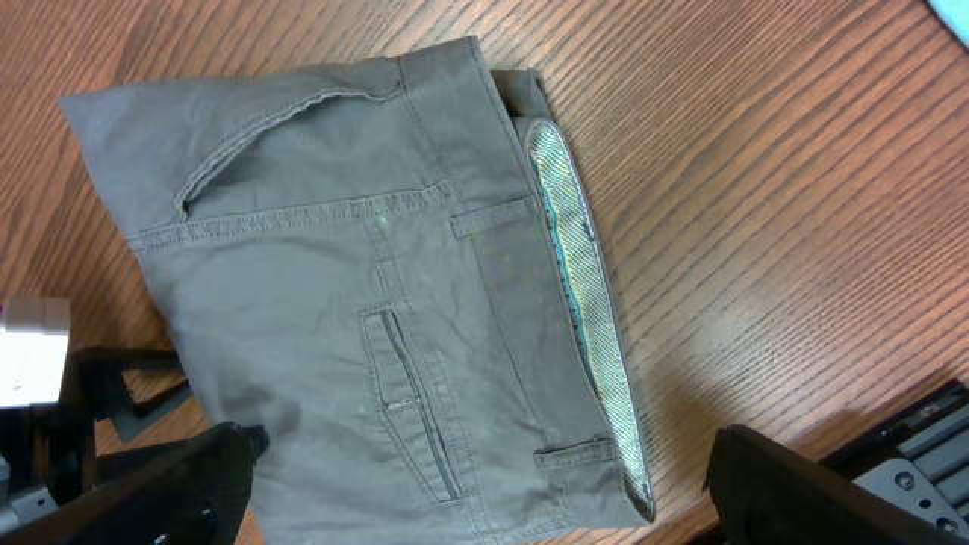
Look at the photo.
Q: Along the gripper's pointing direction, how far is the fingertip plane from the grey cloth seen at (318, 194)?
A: Depth-wise, along the approach, the grey cloth seen at (318, 194) lies in front of the fingers by 21.1cm.
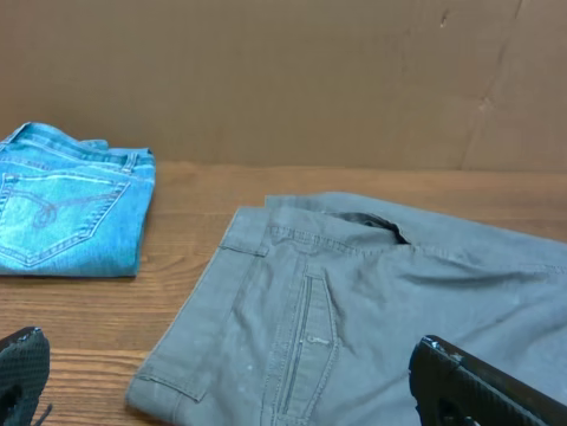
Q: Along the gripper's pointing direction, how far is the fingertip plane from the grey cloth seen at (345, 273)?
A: Depth-wise, along the approach, the grey cloth seen at (345, 273) lies in front of the fingers by 24.7cm.
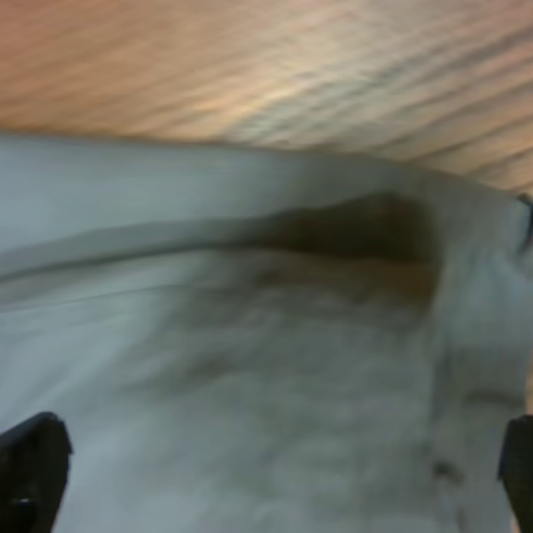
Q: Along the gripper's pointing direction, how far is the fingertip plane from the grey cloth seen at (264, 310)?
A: Depth-wise, along the approach, the grey cloth seen at (264, 310) lies in front of the fingers by 8.7cm.
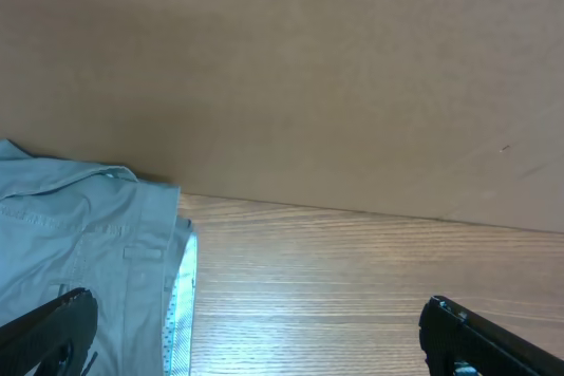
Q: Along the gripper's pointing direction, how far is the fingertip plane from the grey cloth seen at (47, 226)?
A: Depth-wise, along the approach, the grey cloth seen at (47, 226) lies in front of the fingers by 23.3cm.
